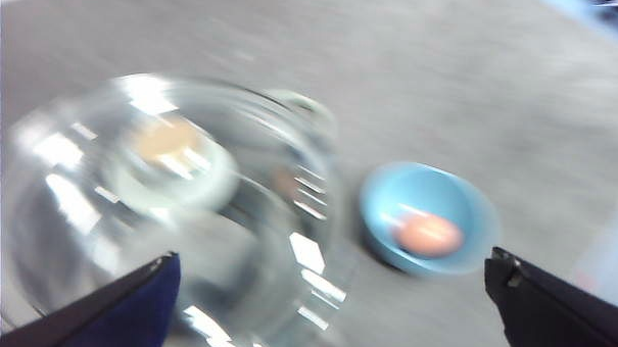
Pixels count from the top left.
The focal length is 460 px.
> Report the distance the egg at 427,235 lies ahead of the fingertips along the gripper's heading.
I'd say 27.2 cm.
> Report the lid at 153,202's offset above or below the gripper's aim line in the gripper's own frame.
You'd move 4.4 cm down.
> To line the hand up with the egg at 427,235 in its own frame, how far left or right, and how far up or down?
Shift 8.7 cm to the right and 13.7 cm down.
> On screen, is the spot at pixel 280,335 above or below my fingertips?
The spot at pixel 280,335 appears below the fingertips in the photo.
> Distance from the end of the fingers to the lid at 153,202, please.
Around 18.4 cm to the lid at 153,202.
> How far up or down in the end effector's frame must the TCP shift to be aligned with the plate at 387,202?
Go 12.7 cm down.
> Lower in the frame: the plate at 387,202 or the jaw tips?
The jaw tips are lower in the frame.
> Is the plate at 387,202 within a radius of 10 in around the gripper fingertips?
Nope.
